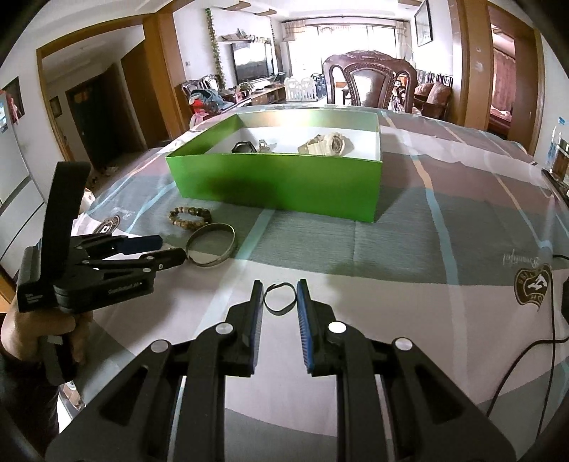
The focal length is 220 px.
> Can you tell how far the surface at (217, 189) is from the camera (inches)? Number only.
10.6
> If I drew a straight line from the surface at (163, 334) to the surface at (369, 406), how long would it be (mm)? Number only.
179
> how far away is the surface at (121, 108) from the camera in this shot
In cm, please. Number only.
286.0
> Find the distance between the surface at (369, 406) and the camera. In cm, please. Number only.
3.8
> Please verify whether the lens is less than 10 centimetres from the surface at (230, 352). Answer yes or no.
yes
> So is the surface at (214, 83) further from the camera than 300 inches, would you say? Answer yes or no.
no
